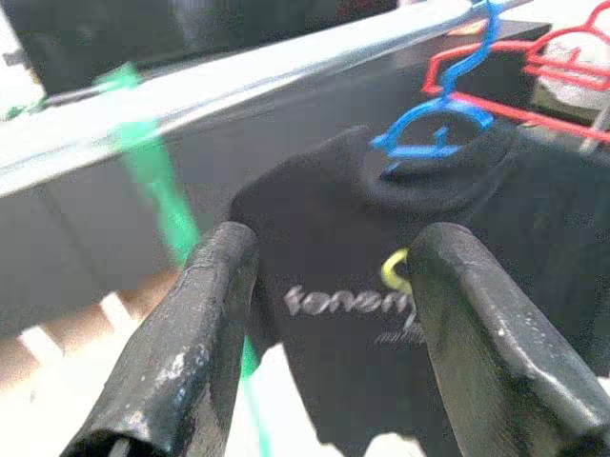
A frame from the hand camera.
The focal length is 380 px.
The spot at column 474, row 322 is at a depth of 2.6 in.
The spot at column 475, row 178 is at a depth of 10.9 in.
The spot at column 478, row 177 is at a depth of 10.8 in.
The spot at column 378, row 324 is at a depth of 15.6 in.
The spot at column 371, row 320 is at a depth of 15.6 in.
